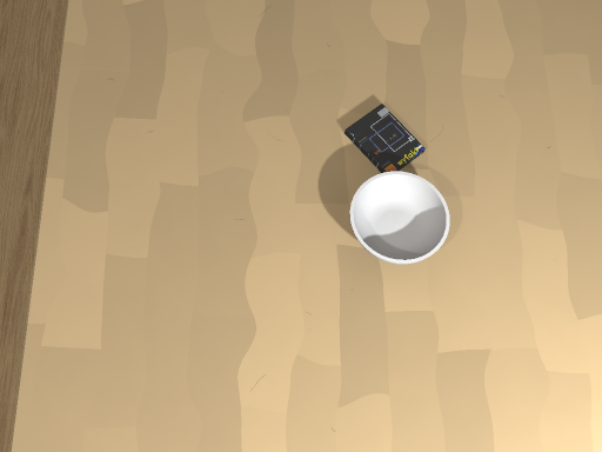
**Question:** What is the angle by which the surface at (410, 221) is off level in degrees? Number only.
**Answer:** 1

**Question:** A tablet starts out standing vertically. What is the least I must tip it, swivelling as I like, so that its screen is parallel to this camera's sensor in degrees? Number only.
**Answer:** 66

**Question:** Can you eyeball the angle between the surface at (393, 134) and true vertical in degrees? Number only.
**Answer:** 90

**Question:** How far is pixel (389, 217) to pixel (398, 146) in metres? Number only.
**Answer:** 0.07

